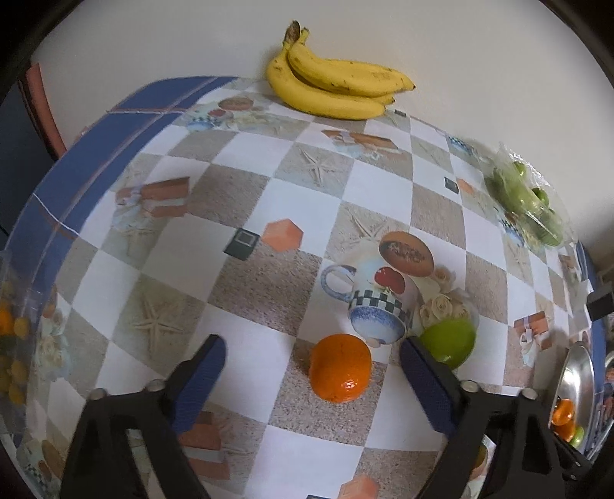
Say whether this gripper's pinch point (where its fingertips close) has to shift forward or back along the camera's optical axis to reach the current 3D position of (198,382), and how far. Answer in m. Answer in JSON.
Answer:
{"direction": "back", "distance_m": 0.055}

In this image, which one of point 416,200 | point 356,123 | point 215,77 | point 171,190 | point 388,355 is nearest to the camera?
point 388,355

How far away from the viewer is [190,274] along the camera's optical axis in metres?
0.15

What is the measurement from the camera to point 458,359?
0.407ft

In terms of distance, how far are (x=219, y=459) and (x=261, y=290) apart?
0.395ft

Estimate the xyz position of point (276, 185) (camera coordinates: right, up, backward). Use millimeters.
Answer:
(-30, 74, -195)

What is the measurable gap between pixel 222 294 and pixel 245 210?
0.07m

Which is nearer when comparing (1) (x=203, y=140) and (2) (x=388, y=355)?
(2) (x=388, y=355)

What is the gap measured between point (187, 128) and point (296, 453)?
0.34 m

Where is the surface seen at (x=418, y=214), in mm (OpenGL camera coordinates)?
(102, 53, -203)

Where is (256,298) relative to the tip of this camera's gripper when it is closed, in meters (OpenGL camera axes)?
(-0.036, 0.016, -0.023)

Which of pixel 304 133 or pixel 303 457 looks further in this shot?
pixel 304 133

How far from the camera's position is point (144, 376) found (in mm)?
119

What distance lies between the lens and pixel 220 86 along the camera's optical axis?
28.2 cm

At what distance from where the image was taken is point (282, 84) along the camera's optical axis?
0.23 meters

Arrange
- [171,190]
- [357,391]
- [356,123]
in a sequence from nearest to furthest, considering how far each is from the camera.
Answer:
[357,391] < [171,190] < [356,123]

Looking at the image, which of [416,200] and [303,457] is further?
[416,200]

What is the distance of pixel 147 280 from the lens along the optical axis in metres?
0.15

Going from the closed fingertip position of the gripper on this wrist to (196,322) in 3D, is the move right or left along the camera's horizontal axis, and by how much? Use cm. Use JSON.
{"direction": "left", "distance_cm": 7.6}

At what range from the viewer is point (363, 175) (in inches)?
8.41

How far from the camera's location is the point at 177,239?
163mm

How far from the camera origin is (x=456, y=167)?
25.7 centimetres

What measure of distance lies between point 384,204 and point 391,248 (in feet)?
0.15

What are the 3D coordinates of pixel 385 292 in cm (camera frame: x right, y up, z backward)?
(5.5, -1.6, -16.8)

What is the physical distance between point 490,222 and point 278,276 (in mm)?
253

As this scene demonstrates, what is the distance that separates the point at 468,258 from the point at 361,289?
0.396ft

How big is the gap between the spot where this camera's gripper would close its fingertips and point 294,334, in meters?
0.02
